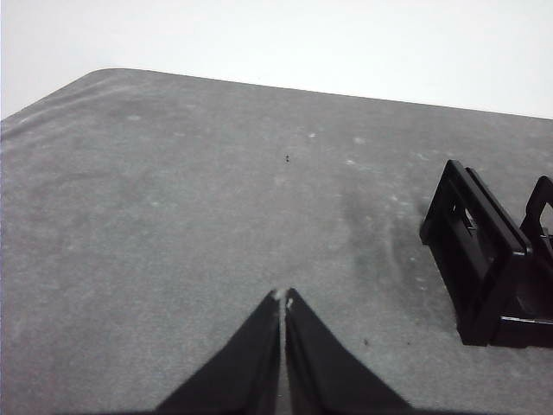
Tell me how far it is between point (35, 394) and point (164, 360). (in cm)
Approx. 6.6 centimeters.

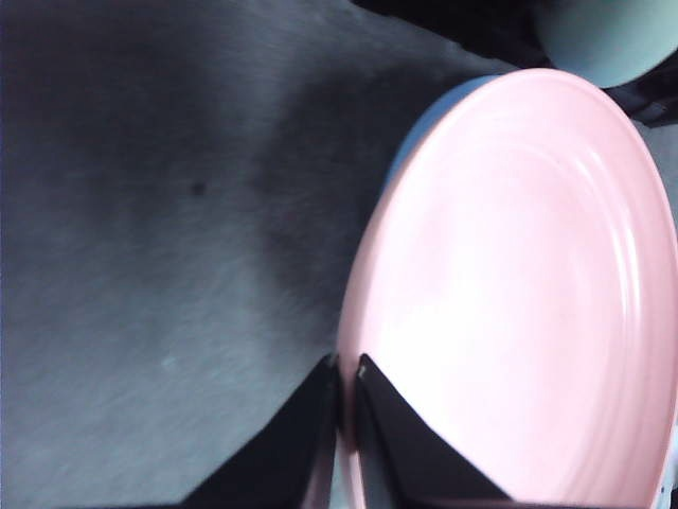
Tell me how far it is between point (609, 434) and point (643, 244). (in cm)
Approx. 8.6 centimeters.

